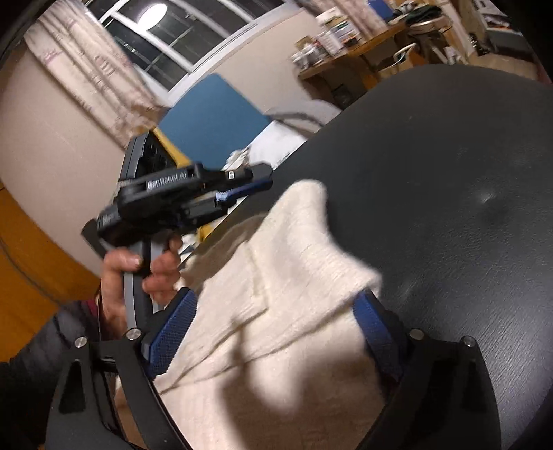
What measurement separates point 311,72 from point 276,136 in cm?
53.4

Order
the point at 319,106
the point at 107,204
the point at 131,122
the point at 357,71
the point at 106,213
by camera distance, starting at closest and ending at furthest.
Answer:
the point at 106,213
the point at 319,106
the point at 357,71
the point at 131,122
the point at 107,204

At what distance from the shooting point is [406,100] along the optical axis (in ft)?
0.685

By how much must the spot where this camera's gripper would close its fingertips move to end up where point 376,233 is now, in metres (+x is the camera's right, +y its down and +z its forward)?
(0.076, -0.035, 0.016)

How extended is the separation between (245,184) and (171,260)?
9.9cm

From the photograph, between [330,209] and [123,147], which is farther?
[123,147]

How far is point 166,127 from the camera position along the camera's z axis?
2.675 ft

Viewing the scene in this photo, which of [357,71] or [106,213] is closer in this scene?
[106,213]

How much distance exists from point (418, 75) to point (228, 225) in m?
0.433

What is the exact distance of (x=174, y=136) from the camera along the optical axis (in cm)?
82.7

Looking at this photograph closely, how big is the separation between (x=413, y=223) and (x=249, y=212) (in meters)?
0.248

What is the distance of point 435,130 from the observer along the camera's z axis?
149mm

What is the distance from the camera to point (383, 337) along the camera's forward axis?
7.6 centimetres

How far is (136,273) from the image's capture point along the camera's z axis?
16.7cm

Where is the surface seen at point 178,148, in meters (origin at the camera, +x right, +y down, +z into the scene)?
(-0.428, -0.374, 0.842)

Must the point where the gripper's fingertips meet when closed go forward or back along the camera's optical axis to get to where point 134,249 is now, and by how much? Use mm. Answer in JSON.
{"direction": "forward", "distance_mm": 43}

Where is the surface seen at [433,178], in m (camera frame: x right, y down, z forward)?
(0.127, -0.042, 0.129)

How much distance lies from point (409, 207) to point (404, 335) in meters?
0.102

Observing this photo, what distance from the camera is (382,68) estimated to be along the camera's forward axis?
0.659 meters

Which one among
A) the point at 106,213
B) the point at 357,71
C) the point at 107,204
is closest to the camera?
the point at 106,213

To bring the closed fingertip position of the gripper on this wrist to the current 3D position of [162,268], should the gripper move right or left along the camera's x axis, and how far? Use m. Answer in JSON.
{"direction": "left", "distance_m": 0.101}

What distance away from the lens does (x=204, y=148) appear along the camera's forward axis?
33.70 inches

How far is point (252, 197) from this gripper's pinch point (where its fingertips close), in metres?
0.254

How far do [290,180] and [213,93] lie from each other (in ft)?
2.622

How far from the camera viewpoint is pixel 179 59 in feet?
2.817

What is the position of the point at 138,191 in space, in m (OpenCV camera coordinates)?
(-0.106, -0.032, 0.141)

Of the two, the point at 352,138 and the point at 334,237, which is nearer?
the point at 334,237
